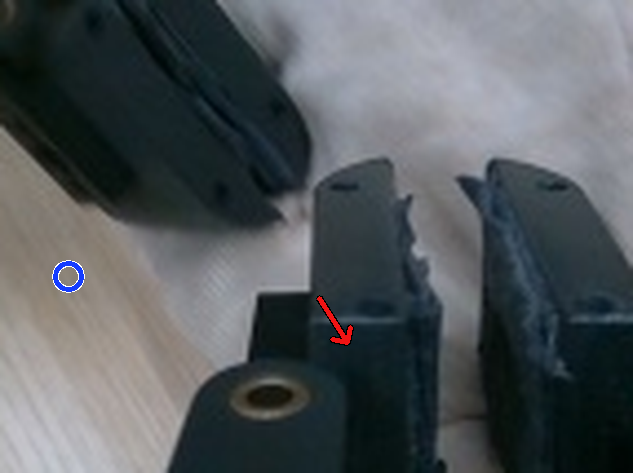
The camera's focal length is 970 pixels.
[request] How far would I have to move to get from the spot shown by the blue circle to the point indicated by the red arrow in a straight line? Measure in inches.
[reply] Around 3.8 inches, point to point.
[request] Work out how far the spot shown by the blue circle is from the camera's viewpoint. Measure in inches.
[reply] It's roughly 6.1 inches from the lens.
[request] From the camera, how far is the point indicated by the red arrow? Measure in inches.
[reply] Its depth is about 2.7 inches.
